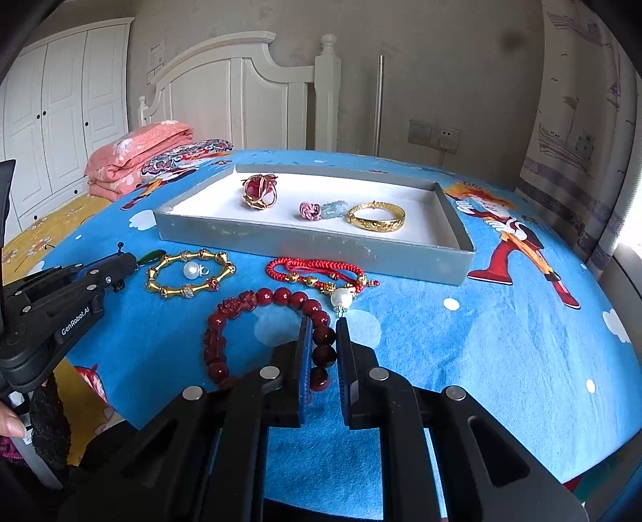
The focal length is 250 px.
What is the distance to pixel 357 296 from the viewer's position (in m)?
0.169

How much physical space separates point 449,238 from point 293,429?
20.9 centimetres

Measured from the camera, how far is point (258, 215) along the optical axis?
0.261 meters

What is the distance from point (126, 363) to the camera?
11.0 cm

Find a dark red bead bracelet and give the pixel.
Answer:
[237,305]

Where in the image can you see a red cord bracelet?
(313, 265)

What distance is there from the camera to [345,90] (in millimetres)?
743

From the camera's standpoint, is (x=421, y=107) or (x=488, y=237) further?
(x=421, y=107)

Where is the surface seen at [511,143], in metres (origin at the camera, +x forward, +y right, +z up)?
(0.578, 0.635, 0.410)

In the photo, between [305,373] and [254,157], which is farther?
[254,157]

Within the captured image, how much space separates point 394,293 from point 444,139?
2.561 ft

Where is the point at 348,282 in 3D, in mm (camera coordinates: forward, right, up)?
(179, 18, -12)

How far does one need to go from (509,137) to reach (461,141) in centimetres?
18.6

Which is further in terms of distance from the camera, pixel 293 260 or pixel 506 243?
pixel 506 243

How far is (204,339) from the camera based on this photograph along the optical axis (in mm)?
131

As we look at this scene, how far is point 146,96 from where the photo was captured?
113.7cm

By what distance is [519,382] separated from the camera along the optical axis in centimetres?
10.4

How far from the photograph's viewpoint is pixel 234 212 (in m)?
0.269

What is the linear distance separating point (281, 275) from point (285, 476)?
0.437 feet
